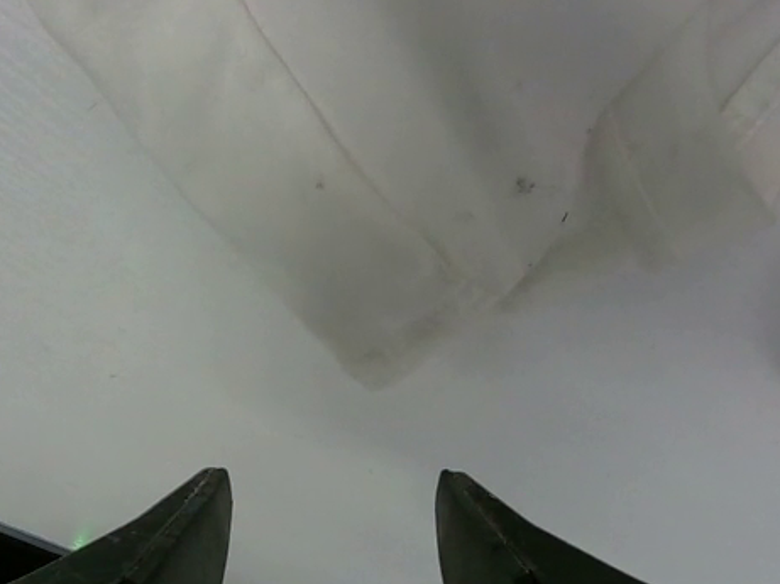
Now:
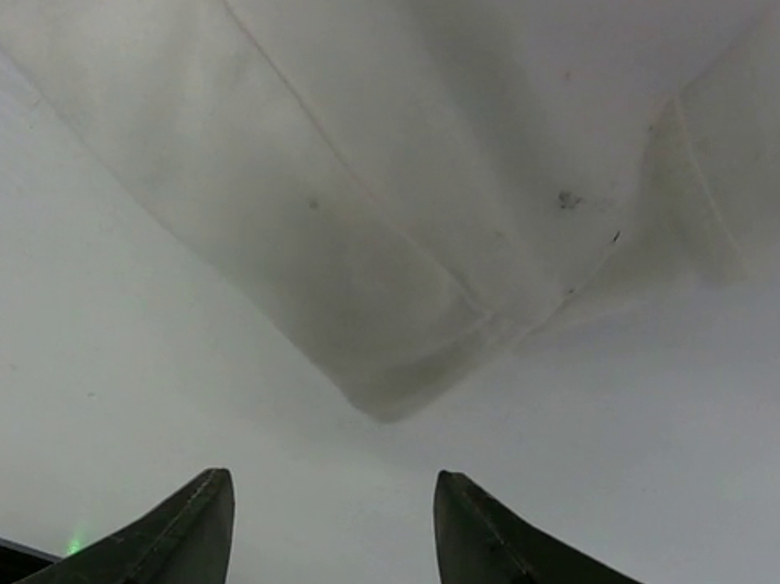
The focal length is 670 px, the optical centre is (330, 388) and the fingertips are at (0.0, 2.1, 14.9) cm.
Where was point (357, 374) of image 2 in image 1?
[350, 340]
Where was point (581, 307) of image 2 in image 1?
[538, 284]
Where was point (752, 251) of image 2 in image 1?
[679, 236]
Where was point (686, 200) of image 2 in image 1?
[621, 190]
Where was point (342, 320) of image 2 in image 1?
[340, 297]
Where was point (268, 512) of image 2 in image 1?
[267, 500]
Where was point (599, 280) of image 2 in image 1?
[553, 256]
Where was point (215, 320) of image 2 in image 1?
[230, 302]
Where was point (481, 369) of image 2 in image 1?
[456, 338]
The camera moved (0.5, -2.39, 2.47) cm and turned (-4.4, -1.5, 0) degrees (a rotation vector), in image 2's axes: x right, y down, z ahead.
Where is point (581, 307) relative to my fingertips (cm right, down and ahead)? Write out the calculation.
In image 1: (538, 284)
Lens distortion: small
Without the rotation = (538, 284) rotated by (4.4, 1.5, 0) degrees = (561, 229)
Shift in y = 229 - 307 = -78 px
Pixels from centre = 229 - 388 = -159 px
Depth = (focal length * move down - pixels from centre * move ahead) / shift = (670 * (-2.39) - (-159) * 2.47) / (-78) = (-1601.3 - (-392.73)) / (-78) = -1208.57 / (-78) = 15.5 cm
Right of the camera = (x - centre x) * depth / focal length = (581 - 330) * 15.5 / 670 = 5.8 cm
Down from the camera = (y - centre y) * depth / focal length = (307 - 388) * 15.5 / 670 = -1.9 cm
Offset = (right, down, depth) - fingertips = (5.8, -1.9, 15.5) - (0.0, 2.1, 14.9) = (5.8, -4.0, 0.6) cm
Would closing now pinch that exact spot? no
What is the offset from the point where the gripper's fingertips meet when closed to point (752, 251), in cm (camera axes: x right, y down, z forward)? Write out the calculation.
In image 1: (679, 236)
Lens distortion: small
Without the rotation = (679, 236) rotated by (4.4, 1.5, 0) degrees = (709, 178)
Shift in y = 178 - 251 = -73 px
Pixels from centre = 178 - 388 = -210 px
Depth = (focal length * move down - pixels from centre * move ahead) / shift = (670 * (-2.39) - (-210) * 2.47) / (-73) = (-1601.3 - (-518.7)) / (-73) = -1082.6 / (-73) = 14.8 cm
Right of the camera ≈ 9.5 cm
Down from the camera ≈ -3.1 cm
Offset = (right, down, depth) - fingertips = (9.5, -3.1, 14.8) - (0.0, 2.1, 14.9) = (9.5, -5.2, -0.1) cm
Would closing now pinch that exact spot? no
